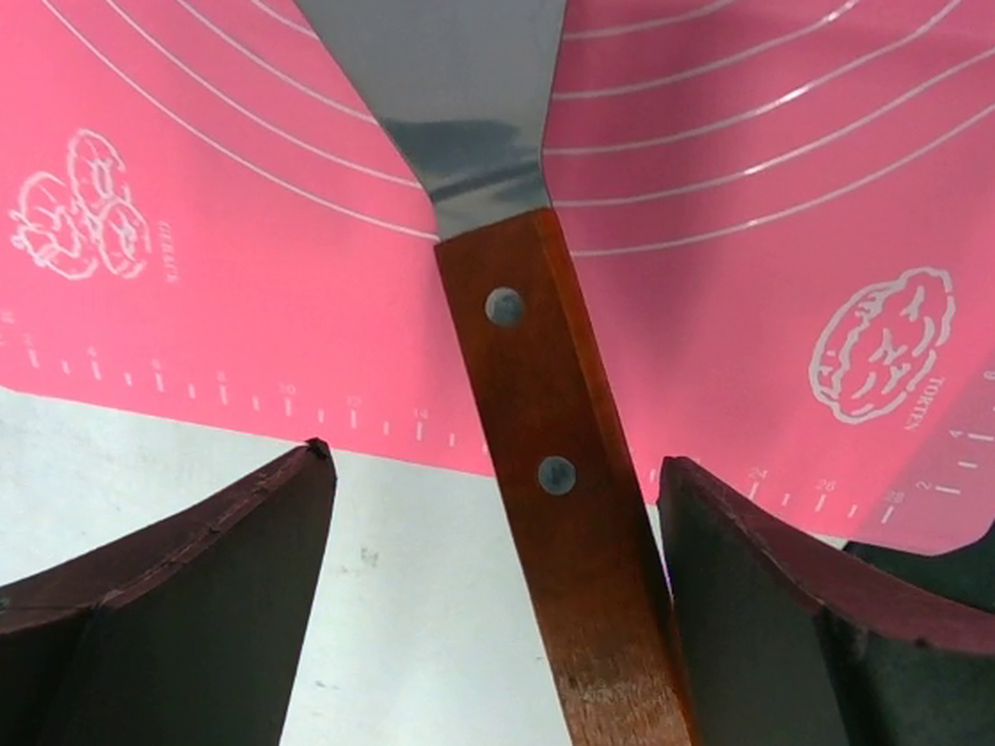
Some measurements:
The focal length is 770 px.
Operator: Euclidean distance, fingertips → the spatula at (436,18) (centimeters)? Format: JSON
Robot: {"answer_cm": 8.8}
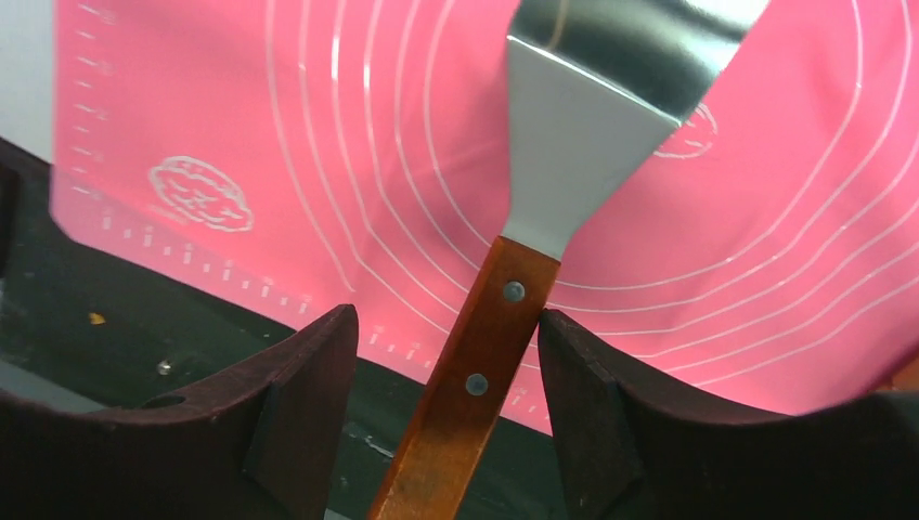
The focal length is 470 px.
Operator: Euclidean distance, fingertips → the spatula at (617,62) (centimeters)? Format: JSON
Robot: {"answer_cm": 9.3}
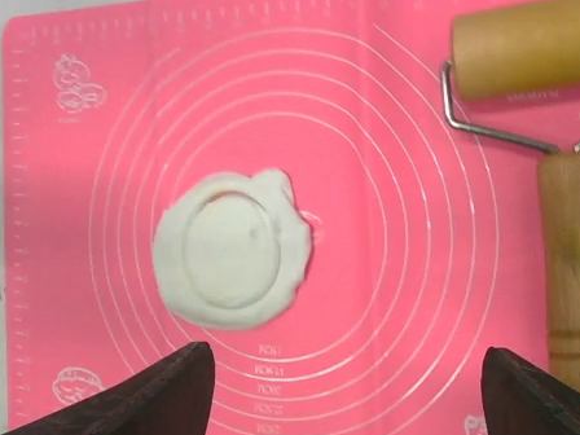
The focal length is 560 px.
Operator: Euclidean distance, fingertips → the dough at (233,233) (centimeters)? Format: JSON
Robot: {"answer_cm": 20.1}
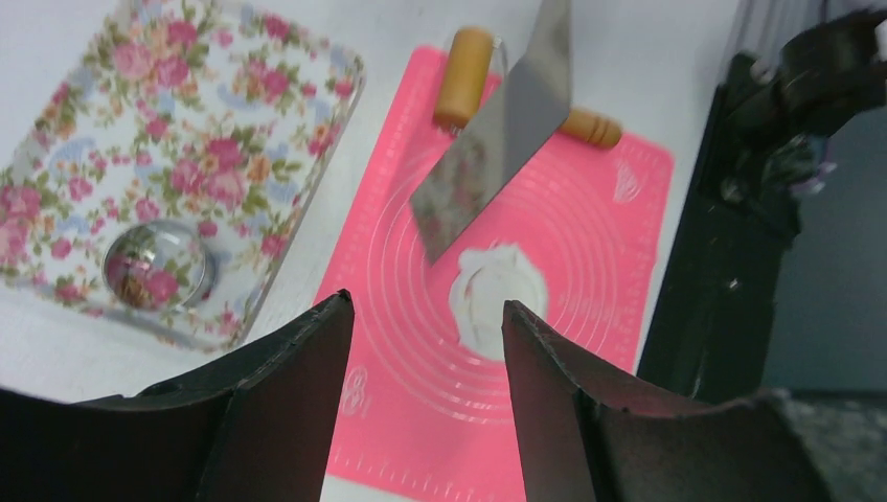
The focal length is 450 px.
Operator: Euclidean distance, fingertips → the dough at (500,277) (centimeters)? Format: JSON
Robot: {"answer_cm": 27.4}
